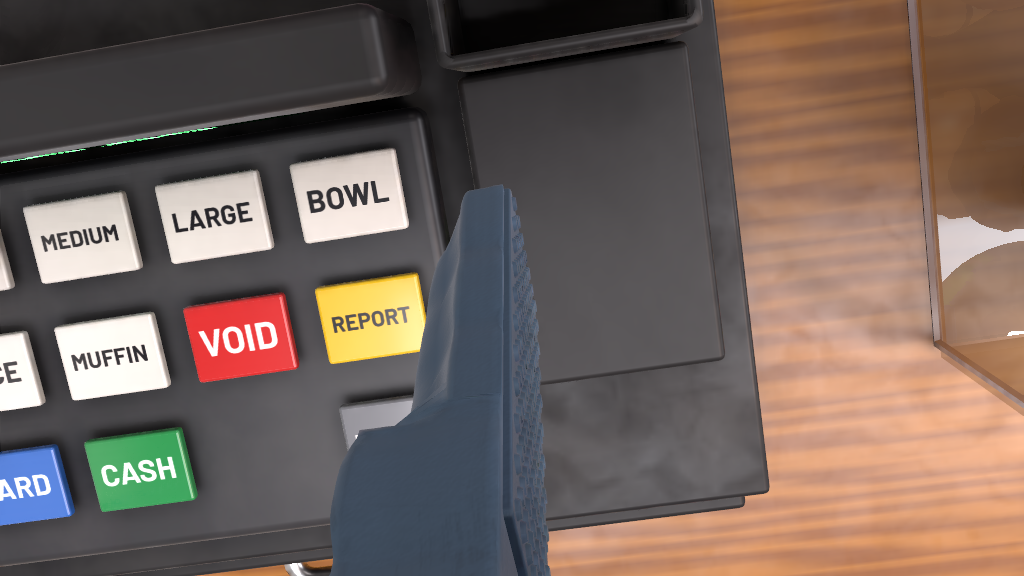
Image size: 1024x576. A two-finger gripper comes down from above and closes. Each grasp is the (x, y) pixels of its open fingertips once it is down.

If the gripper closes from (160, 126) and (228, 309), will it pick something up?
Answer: No

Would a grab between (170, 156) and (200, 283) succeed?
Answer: Yes

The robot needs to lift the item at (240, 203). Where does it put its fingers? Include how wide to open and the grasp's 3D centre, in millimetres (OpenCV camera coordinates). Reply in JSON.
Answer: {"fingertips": [[209, 152], [234, 276]], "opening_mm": 50, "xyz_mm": [-116, -29, 386]}

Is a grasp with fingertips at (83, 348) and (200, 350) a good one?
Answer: No

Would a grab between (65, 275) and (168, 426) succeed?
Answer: No

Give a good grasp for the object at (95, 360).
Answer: [[111, 297], [131, 407]]

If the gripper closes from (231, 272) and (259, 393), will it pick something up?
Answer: Yes

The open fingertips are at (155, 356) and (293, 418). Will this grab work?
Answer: No

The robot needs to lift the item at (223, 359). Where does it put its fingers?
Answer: [[231, 275], [260, 390]]

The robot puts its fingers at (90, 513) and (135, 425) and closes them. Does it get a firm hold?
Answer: No

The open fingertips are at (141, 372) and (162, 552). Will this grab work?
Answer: No

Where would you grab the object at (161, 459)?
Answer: [[139, 413], [161, 513]]

